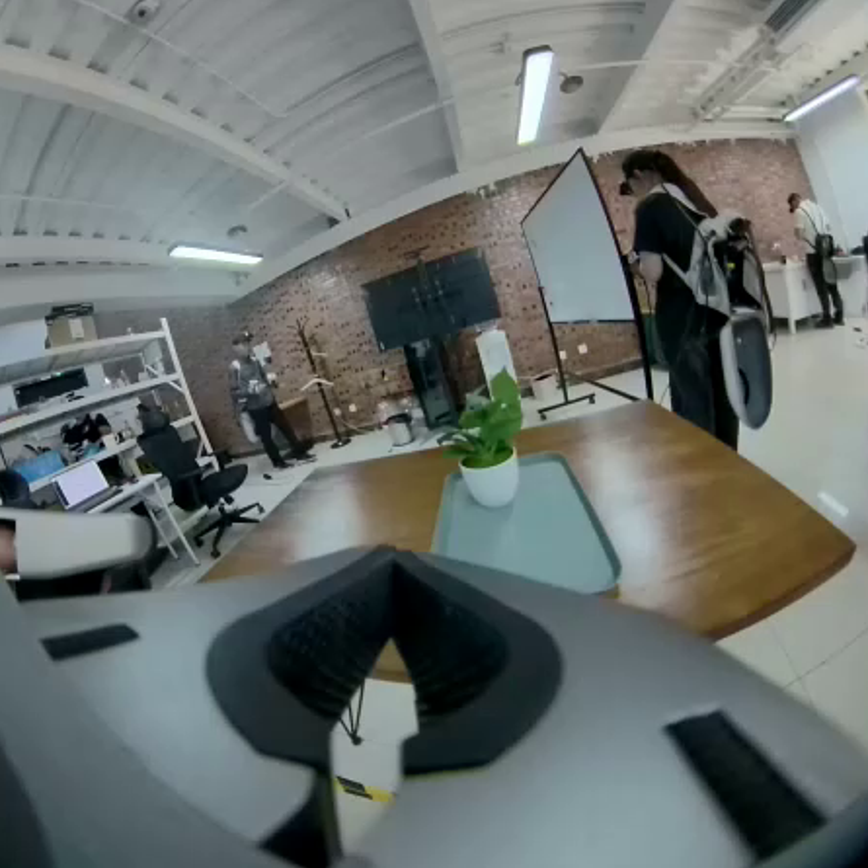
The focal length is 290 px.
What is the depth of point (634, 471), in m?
0.429
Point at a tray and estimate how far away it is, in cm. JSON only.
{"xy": [549, 537], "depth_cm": 37.6}
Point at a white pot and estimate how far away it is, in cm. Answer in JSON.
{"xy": [494, 484], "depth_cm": 46.5}
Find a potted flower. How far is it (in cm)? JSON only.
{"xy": [488, 428], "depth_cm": 46.5}
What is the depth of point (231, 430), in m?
4.809
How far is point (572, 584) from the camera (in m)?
0.288
